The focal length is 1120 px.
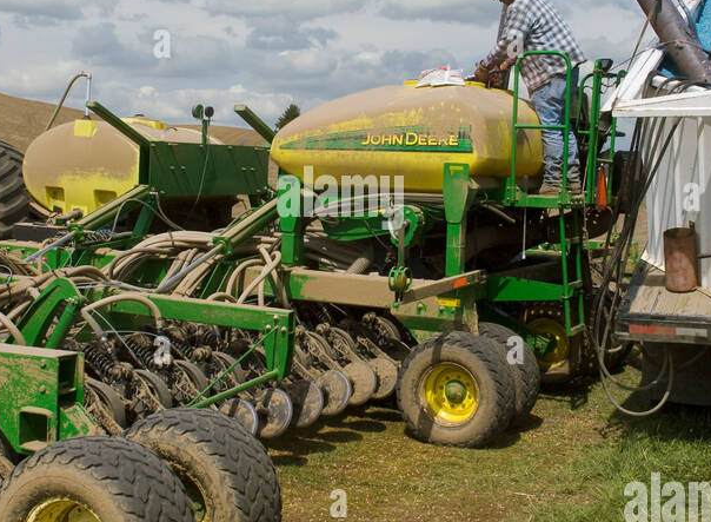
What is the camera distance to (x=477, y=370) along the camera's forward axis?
19.0 ft

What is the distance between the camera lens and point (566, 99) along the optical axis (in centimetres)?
625

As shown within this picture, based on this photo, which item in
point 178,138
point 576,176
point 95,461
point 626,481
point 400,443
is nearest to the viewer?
point 95,461

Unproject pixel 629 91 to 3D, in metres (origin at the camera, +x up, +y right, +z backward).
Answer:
(0.90, 1.45, -5.96)

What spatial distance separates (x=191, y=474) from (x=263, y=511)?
0.85 ft

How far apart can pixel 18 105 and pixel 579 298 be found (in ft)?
106

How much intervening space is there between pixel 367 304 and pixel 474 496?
1.25 metres

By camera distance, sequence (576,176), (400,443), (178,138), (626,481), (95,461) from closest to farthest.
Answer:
(95,461)
(626,481)
(400,443)
(576,176)
(178,138)

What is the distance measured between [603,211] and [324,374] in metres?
2.10

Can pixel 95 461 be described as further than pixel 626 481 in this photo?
No

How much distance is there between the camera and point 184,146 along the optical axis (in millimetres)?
7994

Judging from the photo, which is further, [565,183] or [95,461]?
[565,183]

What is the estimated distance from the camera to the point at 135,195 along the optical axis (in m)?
7.51

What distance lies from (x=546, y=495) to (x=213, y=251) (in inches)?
94.4

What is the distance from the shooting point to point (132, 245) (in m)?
7.18

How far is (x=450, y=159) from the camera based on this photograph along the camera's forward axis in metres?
6.16

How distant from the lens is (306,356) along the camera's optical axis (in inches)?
242

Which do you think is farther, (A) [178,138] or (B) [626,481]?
(A) [178,138]

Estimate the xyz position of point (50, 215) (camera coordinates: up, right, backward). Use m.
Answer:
(0.37, -2.49, -9.09)

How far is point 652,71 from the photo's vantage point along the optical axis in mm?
6142

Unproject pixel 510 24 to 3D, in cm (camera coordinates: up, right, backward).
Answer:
(153, 100, -724)

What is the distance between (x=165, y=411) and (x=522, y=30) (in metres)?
4.34

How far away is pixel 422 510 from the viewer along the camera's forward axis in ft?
15.8
